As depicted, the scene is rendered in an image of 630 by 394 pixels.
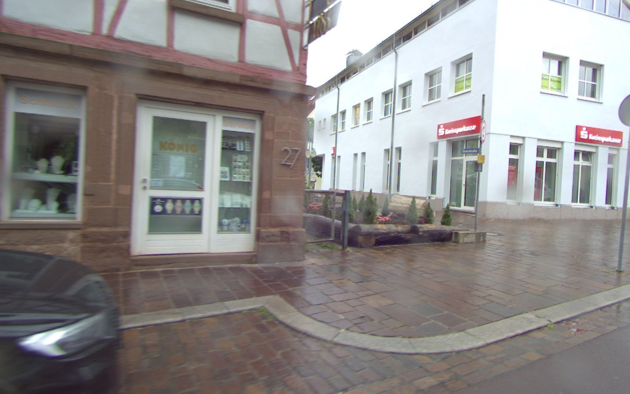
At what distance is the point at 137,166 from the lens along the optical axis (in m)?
5.62

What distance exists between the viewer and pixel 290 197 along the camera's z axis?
21.1 feet

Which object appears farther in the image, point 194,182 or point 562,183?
point 562,183

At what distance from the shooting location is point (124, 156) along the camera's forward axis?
534 centimetres

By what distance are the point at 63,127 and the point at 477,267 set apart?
46.7 feet

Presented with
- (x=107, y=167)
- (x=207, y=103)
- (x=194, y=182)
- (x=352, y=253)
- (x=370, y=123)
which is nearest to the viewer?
(x=107, y=167)

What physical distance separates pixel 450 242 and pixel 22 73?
8.28m

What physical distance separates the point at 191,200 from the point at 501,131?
13.2 m

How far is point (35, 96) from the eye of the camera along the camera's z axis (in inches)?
202

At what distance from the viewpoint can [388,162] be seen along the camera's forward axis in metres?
22.1

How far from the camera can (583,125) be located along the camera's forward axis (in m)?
16.1

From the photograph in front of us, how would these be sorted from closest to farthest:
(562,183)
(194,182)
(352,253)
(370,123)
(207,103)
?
(207,103), (194,182), (352,253), (562,183), (370,123)

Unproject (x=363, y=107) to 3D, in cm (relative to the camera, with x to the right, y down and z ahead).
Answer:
(342, -604, 2643)

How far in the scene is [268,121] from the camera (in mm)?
6189

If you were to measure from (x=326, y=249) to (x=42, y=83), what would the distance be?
5.16 m

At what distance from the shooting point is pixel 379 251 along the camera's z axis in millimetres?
7825

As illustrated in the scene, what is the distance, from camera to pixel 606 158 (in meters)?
17.3

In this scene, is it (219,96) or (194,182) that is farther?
(194,182)

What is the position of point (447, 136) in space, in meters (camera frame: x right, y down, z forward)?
(6.12, -2.68, 17.35)

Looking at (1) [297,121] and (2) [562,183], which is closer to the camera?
(1) [297,121]

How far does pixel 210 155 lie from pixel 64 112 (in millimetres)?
1932

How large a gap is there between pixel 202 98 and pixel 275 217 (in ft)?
6.91

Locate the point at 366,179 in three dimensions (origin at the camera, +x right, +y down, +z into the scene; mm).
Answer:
(3423, -1146, 25302)
